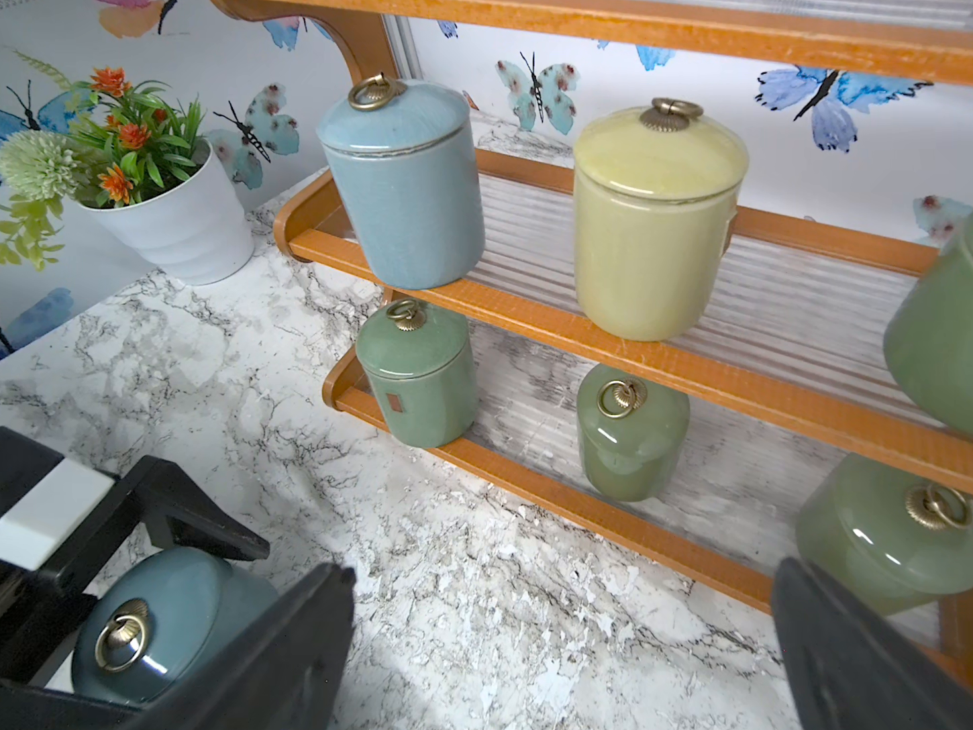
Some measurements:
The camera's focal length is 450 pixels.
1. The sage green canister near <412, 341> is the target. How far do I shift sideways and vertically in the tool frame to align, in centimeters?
left 9.8, down 5.5
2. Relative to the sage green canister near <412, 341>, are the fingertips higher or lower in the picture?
Lower
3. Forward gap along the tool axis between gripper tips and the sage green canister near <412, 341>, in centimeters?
21.2
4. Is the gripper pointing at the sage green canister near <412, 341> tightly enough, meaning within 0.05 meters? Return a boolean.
False
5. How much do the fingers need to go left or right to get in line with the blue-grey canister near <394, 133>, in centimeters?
left 7.7
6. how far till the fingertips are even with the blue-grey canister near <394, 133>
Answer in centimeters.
16.8
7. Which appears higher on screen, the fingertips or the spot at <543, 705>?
The fingertips
